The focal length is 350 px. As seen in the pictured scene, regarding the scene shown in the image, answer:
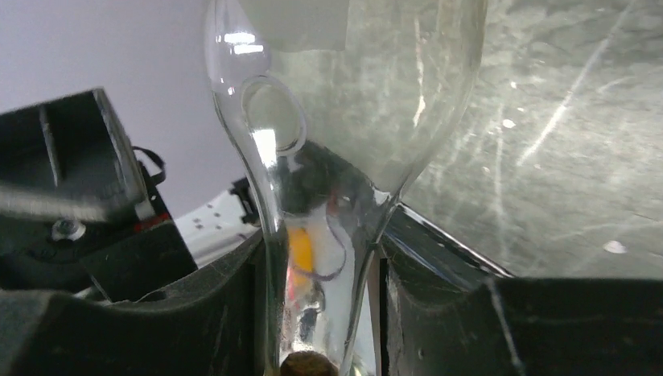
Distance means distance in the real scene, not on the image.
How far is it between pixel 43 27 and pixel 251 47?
2.249 ft

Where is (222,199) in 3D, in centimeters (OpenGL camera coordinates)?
(-16.4, -1.7, -52.8)

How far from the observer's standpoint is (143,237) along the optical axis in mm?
200

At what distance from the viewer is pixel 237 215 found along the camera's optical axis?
517 millimetres

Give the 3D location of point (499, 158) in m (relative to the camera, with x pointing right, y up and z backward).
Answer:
(0.134, 0.024, -0.276)

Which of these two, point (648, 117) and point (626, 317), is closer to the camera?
point (626, 317)

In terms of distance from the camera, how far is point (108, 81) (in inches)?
24.82

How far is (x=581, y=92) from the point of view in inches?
8.08

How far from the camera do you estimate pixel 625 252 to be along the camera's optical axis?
0.214 m

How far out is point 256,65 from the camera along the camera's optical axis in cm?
8.9

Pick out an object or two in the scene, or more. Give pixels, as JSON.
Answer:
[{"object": "wine bottle", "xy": [353, 91]}]

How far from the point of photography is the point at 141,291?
20.9 cm

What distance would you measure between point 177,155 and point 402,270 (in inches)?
29.18

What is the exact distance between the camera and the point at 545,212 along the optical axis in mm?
255

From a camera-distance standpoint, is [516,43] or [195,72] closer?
[516,43]

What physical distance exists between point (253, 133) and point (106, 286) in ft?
0.533

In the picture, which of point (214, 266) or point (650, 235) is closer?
point (214, 266)

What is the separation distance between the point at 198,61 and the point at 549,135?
2.130 feet
